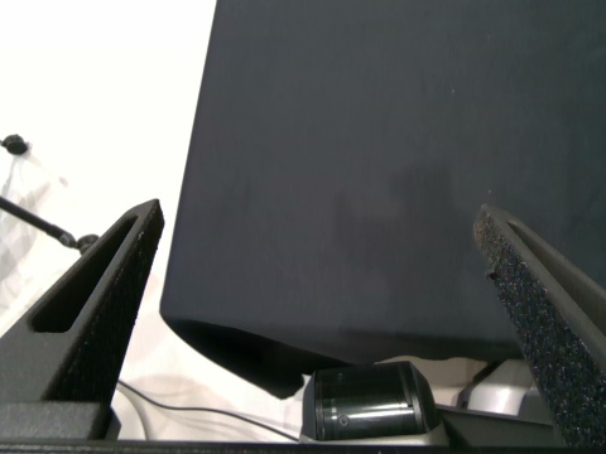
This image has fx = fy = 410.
the spot at pixel x=92, y=347 z distance from camera ... 7.8cm.
extra camera distance the spot at pixel x=448, y=131 compared to the spot at pixel x=95, y=395 ... 35.1cm.
excess range of the spot at pixel x=14, y=162 relative to the spot at pixel x=32, y=416 ... 164.9cm.
